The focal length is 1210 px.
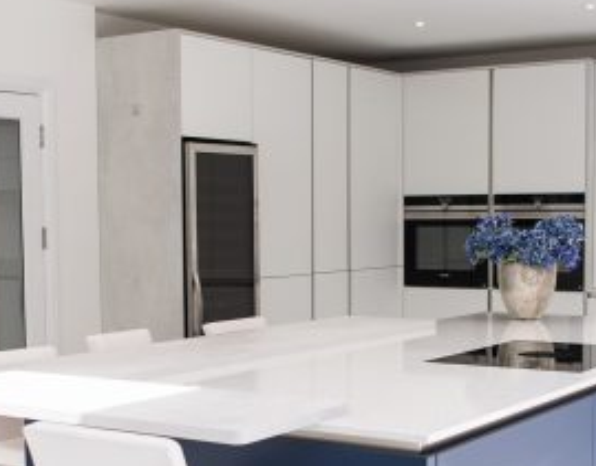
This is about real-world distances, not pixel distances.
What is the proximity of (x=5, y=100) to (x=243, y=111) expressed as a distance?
1338mm

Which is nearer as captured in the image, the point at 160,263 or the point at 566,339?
the point at 566,339

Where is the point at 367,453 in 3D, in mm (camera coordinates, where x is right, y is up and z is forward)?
(157, -496, 2703)

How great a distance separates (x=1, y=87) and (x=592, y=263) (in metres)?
3.80

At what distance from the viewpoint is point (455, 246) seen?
8.00m

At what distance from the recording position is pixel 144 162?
20.7 feet

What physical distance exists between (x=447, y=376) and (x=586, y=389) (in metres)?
0.42

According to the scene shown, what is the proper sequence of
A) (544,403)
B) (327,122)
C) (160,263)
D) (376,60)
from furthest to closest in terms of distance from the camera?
(376,60), (327,122), (160,263), (544,403)

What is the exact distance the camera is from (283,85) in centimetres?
699

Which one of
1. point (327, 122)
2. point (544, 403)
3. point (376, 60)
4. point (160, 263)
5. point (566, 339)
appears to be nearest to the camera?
point (544, 403)

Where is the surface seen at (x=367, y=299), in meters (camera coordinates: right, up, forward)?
(0.45, -0.43, 7.87)

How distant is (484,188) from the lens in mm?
7929

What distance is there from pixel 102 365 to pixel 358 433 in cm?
116

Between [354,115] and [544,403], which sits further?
[354,115]

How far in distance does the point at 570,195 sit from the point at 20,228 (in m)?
3.47

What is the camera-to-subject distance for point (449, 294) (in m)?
8.05

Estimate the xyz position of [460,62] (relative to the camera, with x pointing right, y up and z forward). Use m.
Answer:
(1.14, 1.19, 8.75)

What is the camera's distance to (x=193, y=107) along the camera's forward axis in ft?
20.5

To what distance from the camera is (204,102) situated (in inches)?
249

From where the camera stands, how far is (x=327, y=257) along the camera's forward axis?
7.44m

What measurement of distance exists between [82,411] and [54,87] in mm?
3758

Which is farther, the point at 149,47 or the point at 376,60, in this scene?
the point at 376,60

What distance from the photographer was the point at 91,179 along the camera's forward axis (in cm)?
640
